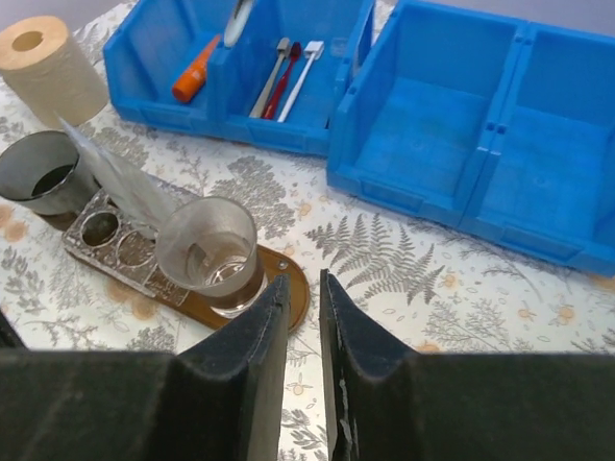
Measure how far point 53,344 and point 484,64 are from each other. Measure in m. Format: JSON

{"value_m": 0.599}

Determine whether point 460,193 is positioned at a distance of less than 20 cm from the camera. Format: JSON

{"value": false}

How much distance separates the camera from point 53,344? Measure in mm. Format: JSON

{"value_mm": 437}

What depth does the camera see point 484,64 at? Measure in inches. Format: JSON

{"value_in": 20.0}

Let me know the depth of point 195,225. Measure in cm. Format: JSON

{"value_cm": 36.1}

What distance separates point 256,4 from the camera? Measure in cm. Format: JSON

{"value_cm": 51.3}

